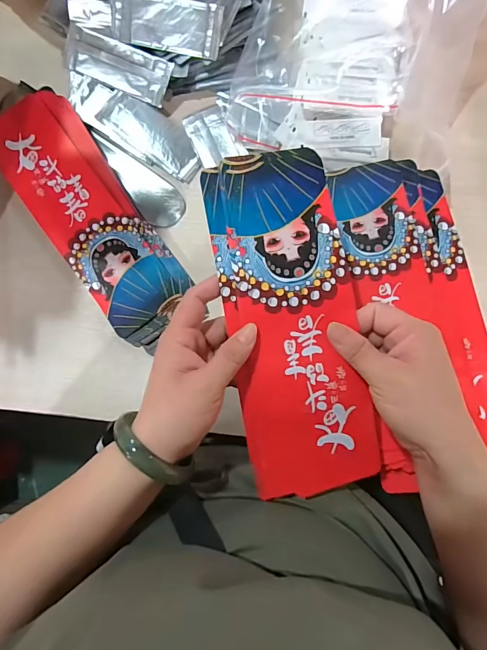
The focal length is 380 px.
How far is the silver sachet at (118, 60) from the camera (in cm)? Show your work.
Opposite edges: (65, 44), (167, 87)
Real size ≈ 12.5 cm
Apparent size = √((167 − 65)² + (87 − 44)²) = 111 px
Distance = focal length × real size ÷ apparent size = 380 × 12.5 ÷ 111 = 42.8 cm
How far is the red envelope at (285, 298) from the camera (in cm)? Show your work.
Opposite edges: (262, 151), (323, 492)
Real size ≈ 28.0 cm
Apparent size = √((323 − 262)² + (492 − 151)²) = 346 px
Distance = focal length × real size ÷ apparent size = 380 × 28.0 ÷ 346 = 30.8 cm
